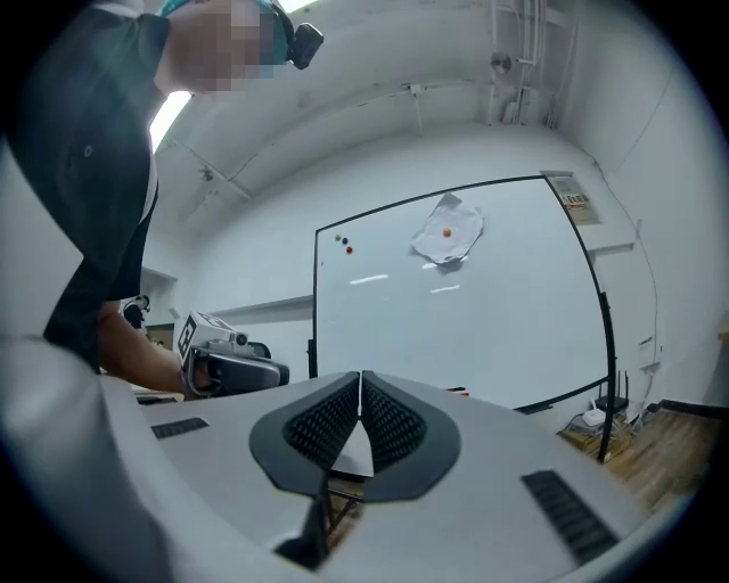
- depth of the paper at pixel (439,246): 24 inches
- point (445,255) z-depth: 24 inches
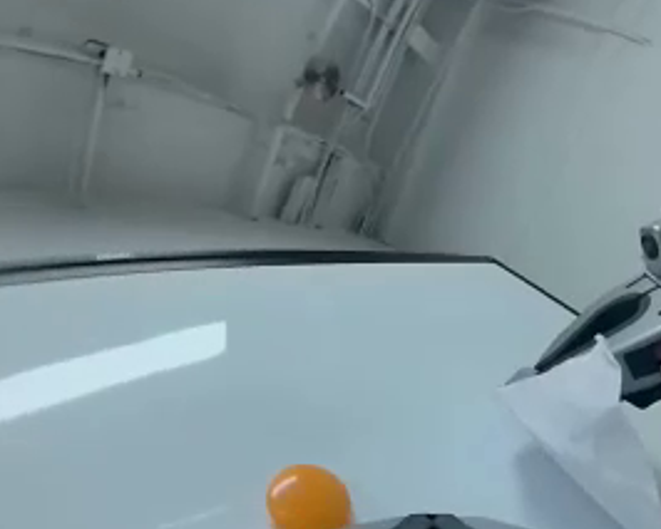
- depth of the magnet at pixel (309,500): 4 inches
- point (644,48) z-depth: 59 inches
